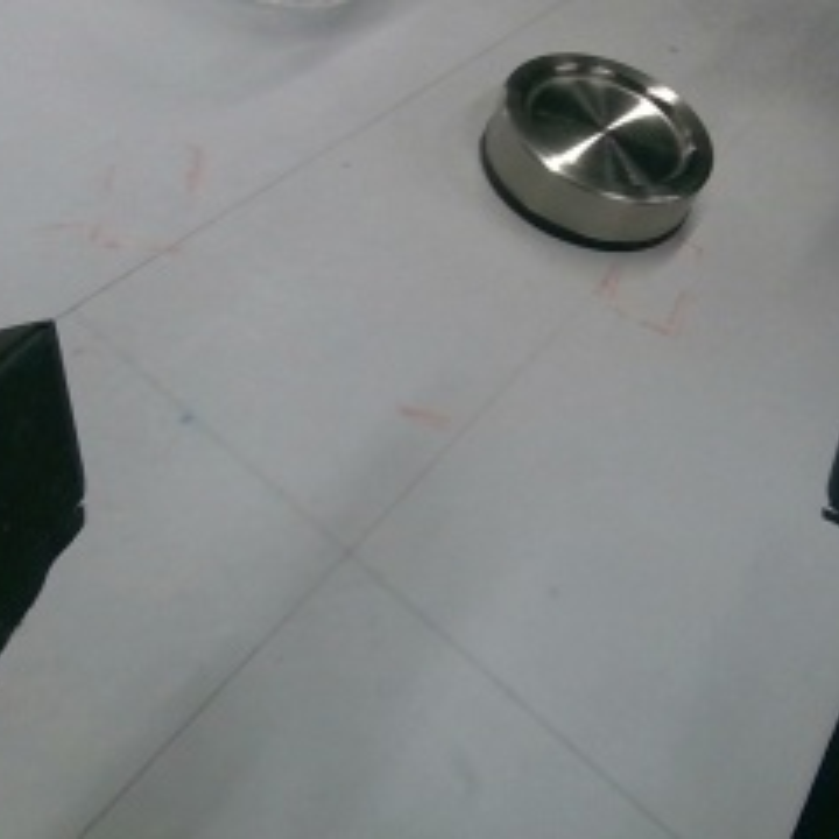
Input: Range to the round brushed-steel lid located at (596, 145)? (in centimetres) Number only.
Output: 23.5
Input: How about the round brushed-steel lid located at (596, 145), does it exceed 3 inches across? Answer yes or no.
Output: No
